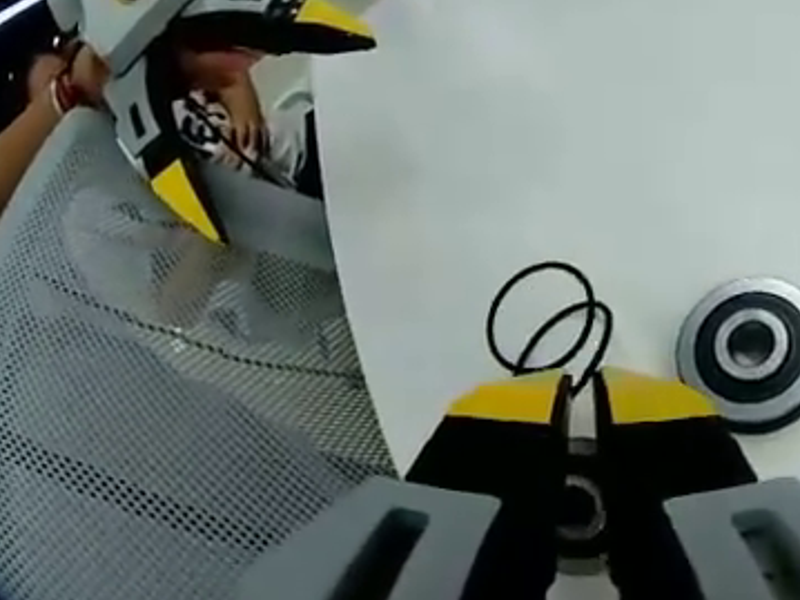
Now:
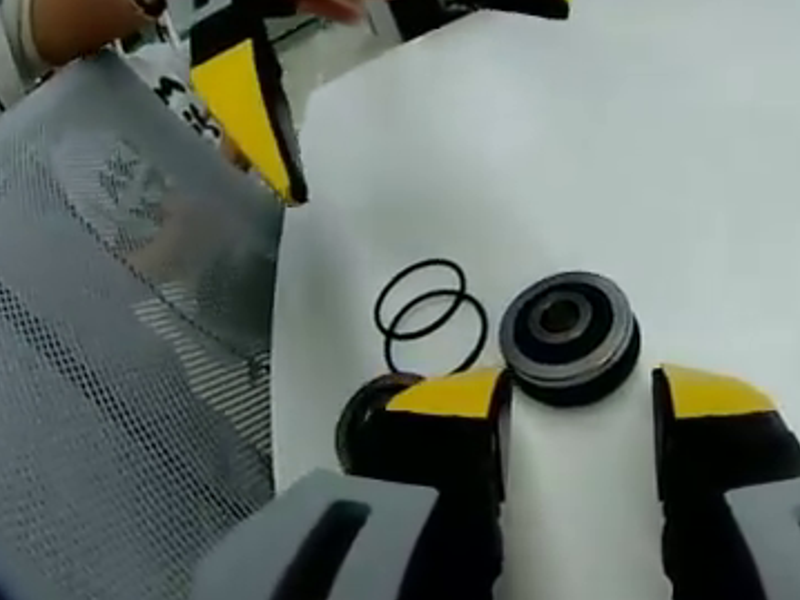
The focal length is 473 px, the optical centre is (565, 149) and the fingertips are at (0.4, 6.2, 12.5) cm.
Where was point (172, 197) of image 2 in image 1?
[185, 245]
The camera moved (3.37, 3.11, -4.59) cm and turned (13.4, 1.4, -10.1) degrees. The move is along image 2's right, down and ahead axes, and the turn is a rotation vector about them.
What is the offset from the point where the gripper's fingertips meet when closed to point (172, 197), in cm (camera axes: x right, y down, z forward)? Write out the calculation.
Match in image 1: (185, 245)
Lens distortion: significant, but it mostly cancels in the depth
Corrected for the turn = (185, 245) rotated by (-13.4, -1.4, 10.1) degrees = (119, 293)
Parallax in y = 293 - 197 = 96 px
Pixels from centre = 293 - 149 = 144 px
Depth = (focal length · move down - pixels from centre · move ahead) / parallax = (473 · 3.11 - 144 · (-4.59)) / 96 = (1471.03 - (-660.96)) / 96 = 2131.99 / 96 = 22.2 cm
Right of the camera ≈ -24.9 cm
Down from the camera ≈ 3.1 cm
From the fingertips = (right, down, depth) - fingertips = (-24.9, 3.1, 22.2) - (0.4, 6.2, 12.5) = (-25.3, -3.1, 9.7) cm
Between the fingers? no
